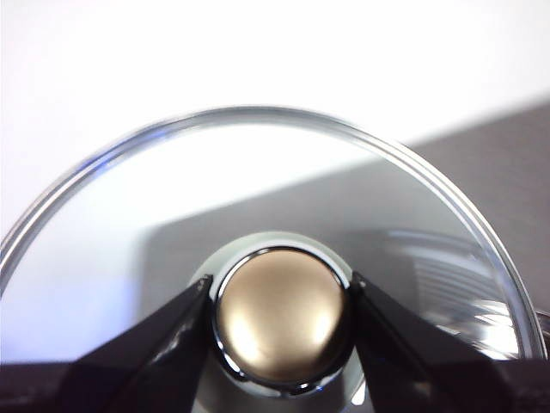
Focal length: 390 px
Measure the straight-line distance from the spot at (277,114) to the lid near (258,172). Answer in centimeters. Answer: 48.5 cm
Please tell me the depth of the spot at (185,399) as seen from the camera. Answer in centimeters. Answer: 10.1 cm
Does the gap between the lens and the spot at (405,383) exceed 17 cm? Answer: Nope
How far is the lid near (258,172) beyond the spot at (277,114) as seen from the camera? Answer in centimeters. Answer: 48.3 cm
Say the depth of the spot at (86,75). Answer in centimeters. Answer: 62.3 cm
